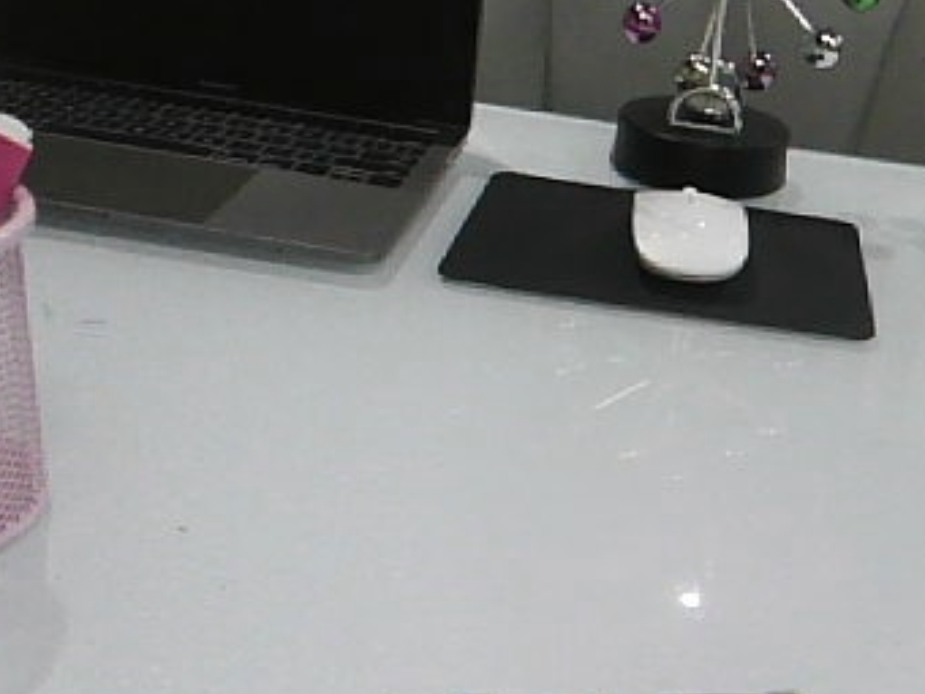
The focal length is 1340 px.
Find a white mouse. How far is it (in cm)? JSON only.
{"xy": [692, 238], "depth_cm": 65.2}
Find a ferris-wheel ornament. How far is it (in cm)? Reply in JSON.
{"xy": [700, 137], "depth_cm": 77.2}
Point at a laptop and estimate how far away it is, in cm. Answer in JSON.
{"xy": [227, 6], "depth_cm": 78.6}
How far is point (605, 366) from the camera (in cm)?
56.8
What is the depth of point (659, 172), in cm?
77.5
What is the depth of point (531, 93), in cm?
104.0
